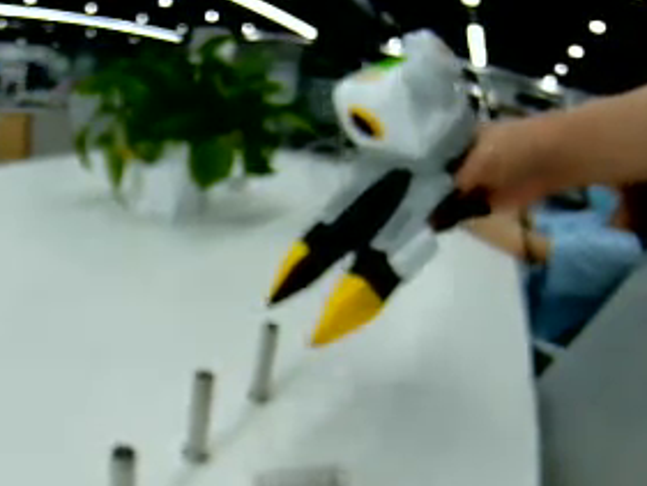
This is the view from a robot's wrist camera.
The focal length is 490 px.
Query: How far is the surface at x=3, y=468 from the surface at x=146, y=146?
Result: Approximately 0.581 metres.
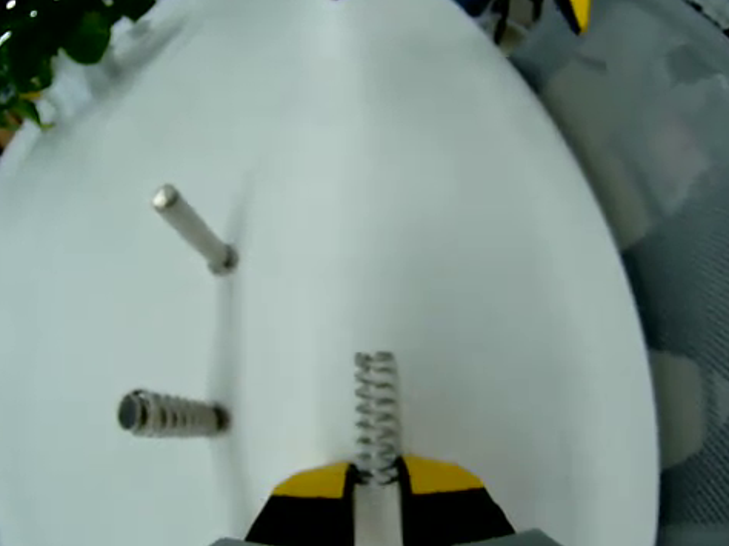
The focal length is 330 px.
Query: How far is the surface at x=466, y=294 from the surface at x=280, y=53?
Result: Approximately 0.285 metres.
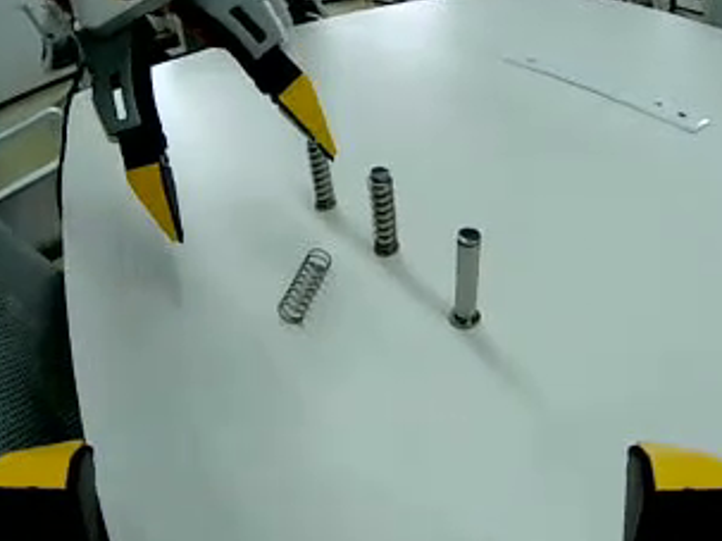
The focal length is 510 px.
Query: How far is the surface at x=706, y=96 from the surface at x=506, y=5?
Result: Approximately 0.546 metres.
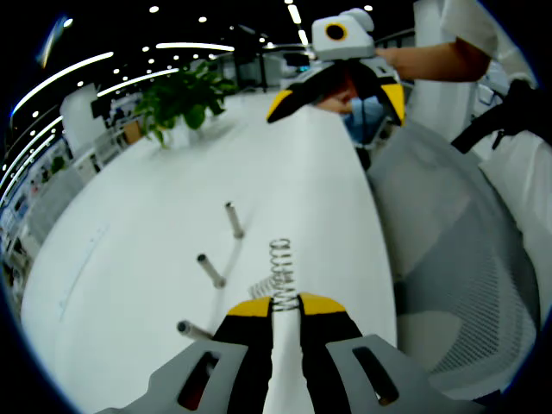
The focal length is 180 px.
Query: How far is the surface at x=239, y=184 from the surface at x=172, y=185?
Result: Approximately 0.179 metres.
